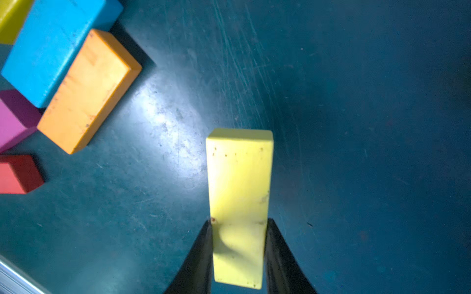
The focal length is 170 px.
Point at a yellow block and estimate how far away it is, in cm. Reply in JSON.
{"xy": [239, 150], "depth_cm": 7.0}
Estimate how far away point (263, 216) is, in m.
0.08
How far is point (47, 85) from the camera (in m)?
0.11
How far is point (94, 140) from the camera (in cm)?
13.8
